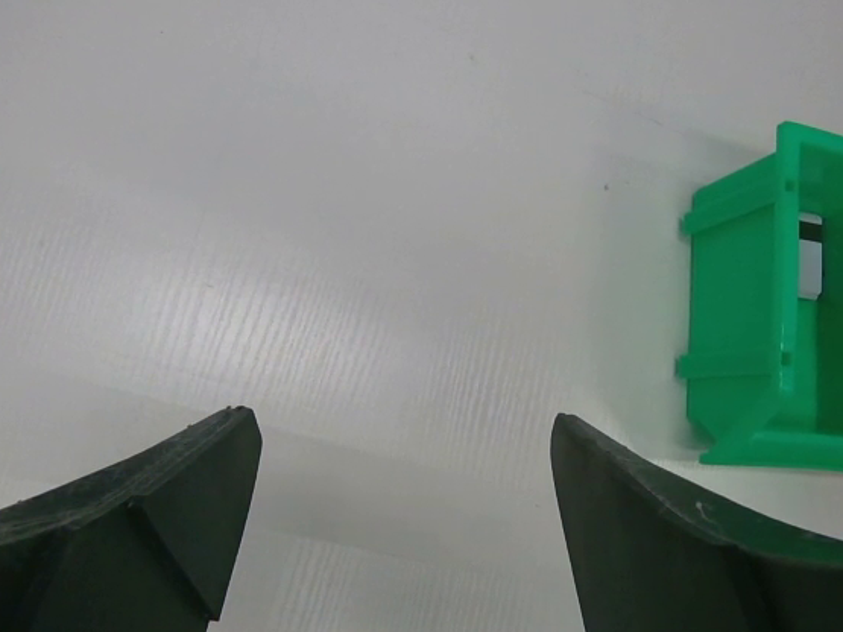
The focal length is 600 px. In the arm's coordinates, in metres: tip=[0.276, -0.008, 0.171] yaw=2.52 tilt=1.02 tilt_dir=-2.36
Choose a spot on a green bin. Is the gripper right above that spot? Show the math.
Green bin: at (790, 376)
Going straight down, the gripper lands at: (331, 419)
Offset right in the image: about 0.215 m
Offset up in the image: about 0.023 m
Image right, in the arm's axes = (cos(yaw), sin(yaw)) = (cos(2.52), sin(2.52)) = (-0.813, 0.582)
Image up, in the arm's axes = (-sin(yaw), cos(yaw)) = (-0.582, -0.813)
Move = offset right * image right + offset up * image up = 0.215 * (-0.813, 0.582) + 0.023 * (-0.582, -0.813) = (-0.188, 0.106) m
Target = tip + move = (0.276, -0.008) + (-0.188, 0.106) = (0.088, 0.098) m
Length of the move = sqrt((-0.188)^2 + 0.106^2) = 0.216 m
Lined up (within 0.02 m)? 0.216 >= 0.02, so no
